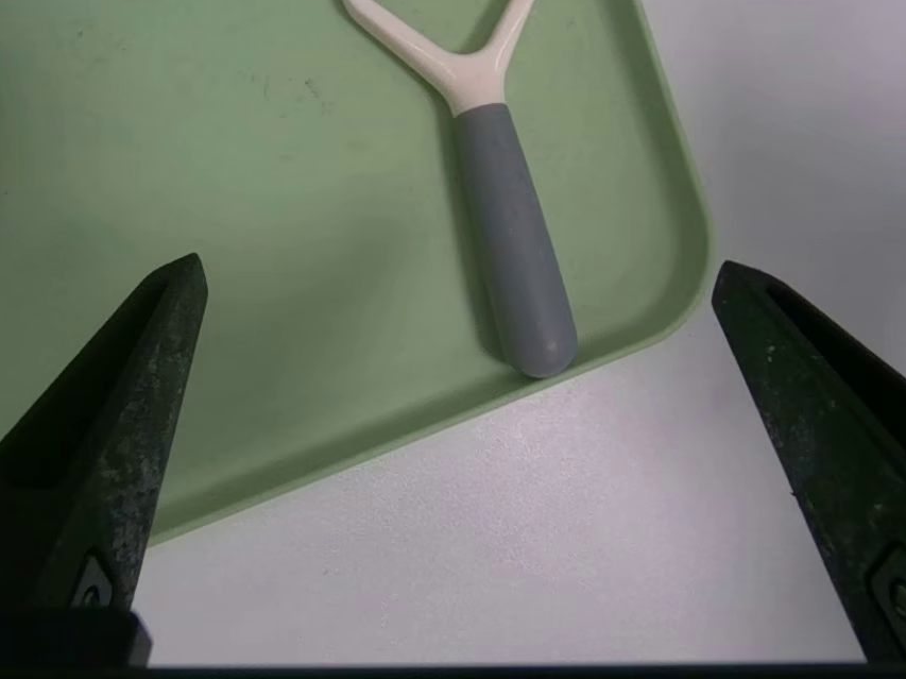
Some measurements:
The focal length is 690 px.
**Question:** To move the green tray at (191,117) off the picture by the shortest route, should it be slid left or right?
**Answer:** Left.

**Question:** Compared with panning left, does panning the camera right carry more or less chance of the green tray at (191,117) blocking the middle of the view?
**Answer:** Less.

